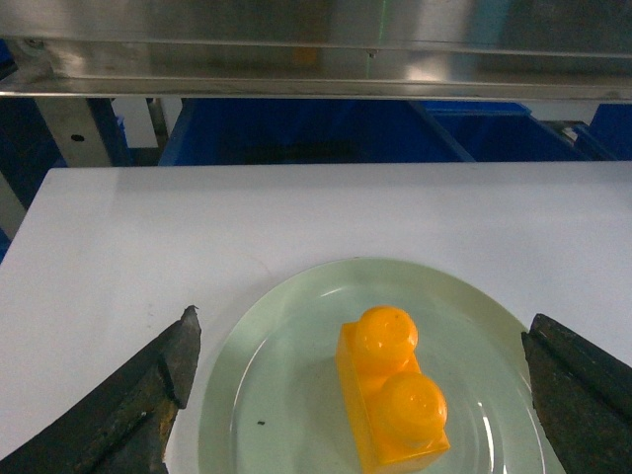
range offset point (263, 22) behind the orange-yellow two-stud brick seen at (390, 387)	73mm
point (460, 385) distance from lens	215mm
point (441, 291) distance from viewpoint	247mm
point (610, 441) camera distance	76mm
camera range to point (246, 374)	207mm
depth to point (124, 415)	72mm
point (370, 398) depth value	161mm
